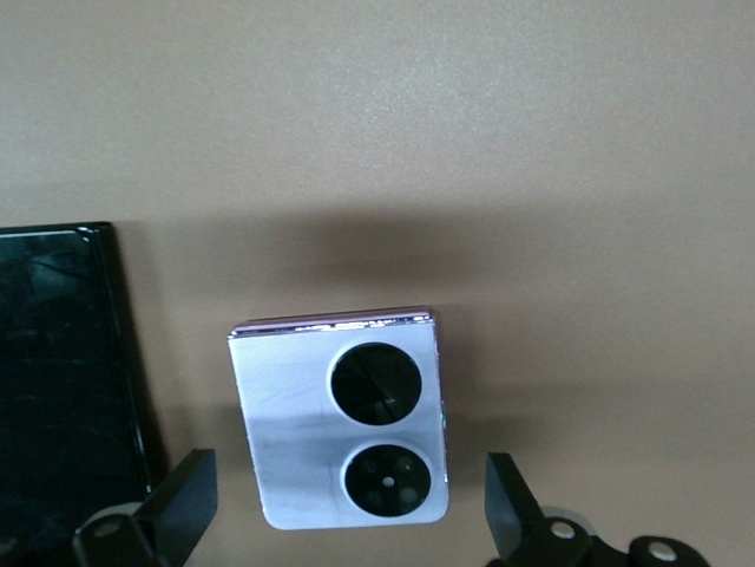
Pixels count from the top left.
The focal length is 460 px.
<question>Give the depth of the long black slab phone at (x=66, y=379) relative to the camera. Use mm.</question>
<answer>The long black slab phone at (x=66, y=379) sits about 172 mm away.</answer>
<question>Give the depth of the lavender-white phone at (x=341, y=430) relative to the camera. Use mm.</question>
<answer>The lavender-white phone at (x=341, y=430) sits about 167 mm away.</answer>
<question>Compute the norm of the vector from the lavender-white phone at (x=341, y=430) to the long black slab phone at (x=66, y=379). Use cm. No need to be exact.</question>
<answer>Close to 11 cm.</answer>
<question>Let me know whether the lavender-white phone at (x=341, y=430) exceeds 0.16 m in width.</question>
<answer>no</answer>
